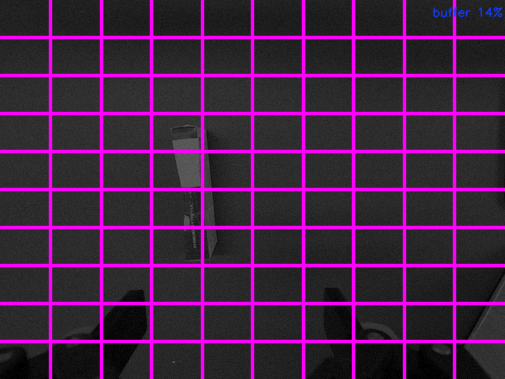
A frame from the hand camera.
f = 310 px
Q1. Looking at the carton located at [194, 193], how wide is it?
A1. Just about 0.047 metres.

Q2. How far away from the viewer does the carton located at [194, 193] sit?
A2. 0.491 metres or so.

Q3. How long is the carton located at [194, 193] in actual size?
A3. around 0.219 metres

